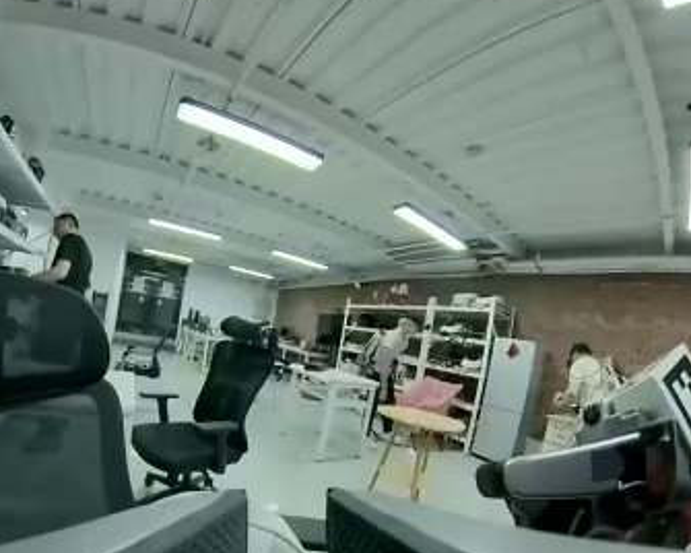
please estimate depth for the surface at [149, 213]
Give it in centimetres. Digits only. 430.8
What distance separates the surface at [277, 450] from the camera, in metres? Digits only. 2.447
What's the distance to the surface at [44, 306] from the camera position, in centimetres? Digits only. 31.1
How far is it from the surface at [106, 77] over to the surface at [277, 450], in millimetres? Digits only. 3576
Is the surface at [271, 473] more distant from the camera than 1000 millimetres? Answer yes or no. Yes
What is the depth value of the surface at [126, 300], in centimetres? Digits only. 402.6
